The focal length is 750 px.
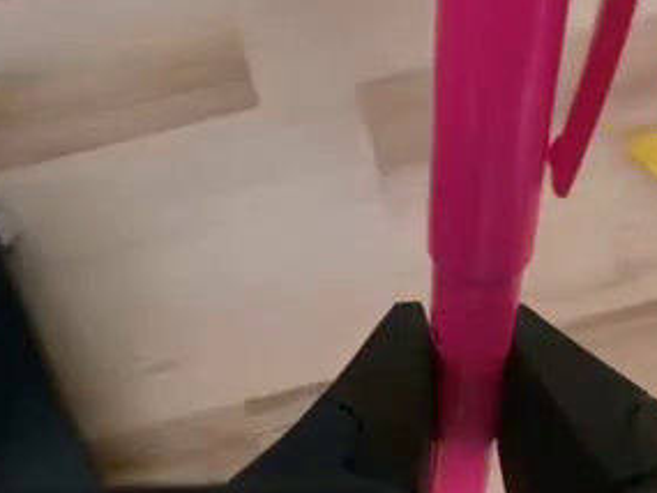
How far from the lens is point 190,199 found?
0.229 metres

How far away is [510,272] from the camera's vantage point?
0.264ft

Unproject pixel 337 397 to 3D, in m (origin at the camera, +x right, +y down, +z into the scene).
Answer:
(0.001, 0.015, 0.076)

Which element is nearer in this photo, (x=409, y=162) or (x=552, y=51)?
(x=552, y=51)

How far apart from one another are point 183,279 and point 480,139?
0.584ft

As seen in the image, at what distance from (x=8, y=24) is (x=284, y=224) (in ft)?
0.312

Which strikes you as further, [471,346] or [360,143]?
[360,143]

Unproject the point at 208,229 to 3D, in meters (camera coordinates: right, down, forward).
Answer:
(-0.036, -0.005, 0.232)

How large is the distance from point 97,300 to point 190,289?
28mm

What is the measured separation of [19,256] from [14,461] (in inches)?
2.36

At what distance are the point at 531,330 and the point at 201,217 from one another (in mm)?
153

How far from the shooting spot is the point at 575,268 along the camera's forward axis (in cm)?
23.9

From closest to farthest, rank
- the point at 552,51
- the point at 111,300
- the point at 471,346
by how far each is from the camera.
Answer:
the point at 552,51
the point at 471,346
the point at 111,300

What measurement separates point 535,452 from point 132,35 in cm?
17.5

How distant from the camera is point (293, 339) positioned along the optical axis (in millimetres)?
245

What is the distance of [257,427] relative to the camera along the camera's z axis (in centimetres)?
25.4

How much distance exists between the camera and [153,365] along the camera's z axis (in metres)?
0.246

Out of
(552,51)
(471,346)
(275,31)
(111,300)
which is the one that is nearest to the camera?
(552,51)

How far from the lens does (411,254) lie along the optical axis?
236mm

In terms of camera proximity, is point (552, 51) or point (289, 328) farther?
point (289, 328)

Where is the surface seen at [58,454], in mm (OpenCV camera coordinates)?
(-79, 61, 230)

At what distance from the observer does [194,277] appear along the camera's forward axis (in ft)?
0.777

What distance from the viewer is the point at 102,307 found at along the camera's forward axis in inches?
9.42
